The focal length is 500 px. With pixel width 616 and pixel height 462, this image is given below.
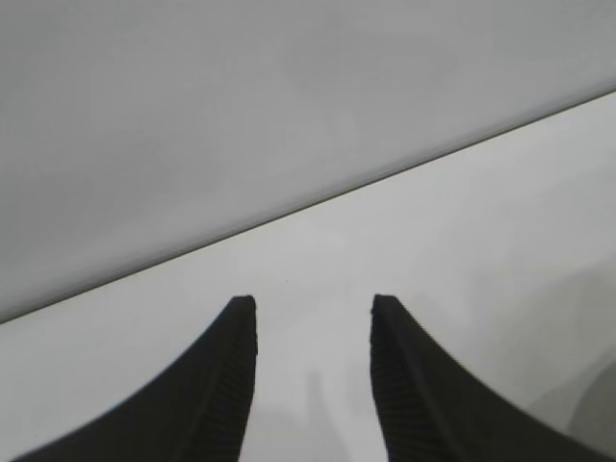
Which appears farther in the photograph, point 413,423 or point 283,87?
point 283,87

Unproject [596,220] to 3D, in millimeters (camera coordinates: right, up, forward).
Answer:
(184, -1, 325)

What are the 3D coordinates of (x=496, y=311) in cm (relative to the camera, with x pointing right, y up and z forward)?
(10.8, -5.5, 29.6)

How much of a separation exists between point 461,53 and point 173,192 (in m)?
0.187

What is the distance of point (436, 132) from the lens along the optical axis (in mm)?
349

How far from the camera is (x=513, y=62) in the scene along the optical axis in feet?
1.051

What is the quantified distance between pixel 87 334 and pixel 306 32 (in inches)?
8.39

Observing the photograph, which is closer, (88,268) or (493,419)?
(493,419)

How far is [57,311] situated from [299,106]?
0.192 m

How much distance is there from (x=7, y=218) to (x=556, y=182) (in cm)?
33.4

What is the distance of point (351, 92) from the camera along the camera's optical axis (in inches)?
11.09

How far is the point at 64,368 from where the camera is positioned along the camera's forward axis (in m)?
0.287

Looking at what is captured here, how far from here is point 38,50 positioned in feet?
0.619

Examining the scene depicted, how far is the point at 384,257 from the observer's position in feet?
1.034

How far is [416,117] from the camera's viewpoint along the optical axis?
1.071ft

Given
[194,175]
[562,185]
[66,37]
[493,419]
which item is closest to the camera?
[493,419]

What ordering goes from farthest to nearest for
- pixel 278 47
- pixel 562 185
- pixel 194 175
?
pixel 562 185
pixel 194 175
pixel 278 47

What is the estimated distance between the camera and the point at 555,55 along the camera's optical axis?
333 millimetres

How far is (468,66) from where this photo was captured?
306 millimetres

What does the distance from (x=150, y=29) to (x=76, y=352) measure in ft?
0.634

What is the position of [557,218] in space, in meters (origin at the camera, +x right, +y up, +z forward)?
(0.160, 0.000, 0.326)

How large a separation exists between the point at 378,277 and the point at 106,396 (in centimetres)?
17.1
